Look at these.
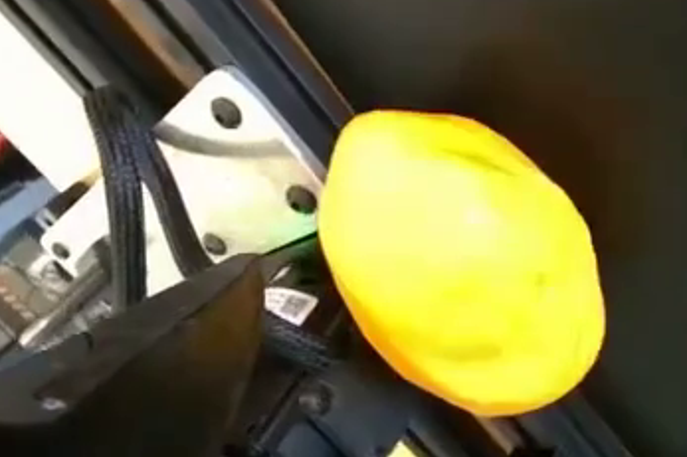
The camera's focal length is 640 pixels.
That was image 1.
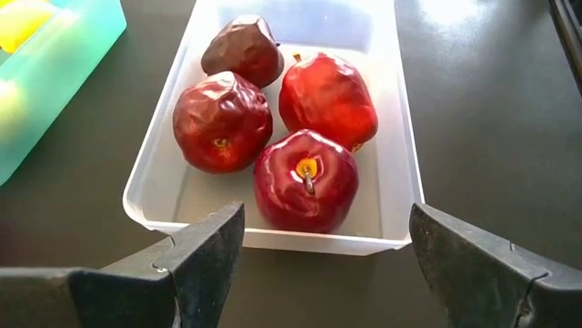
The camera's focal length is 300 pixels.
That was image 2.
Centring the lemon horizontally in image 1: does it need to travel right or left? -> Left.
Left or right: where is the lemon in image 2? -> Left.
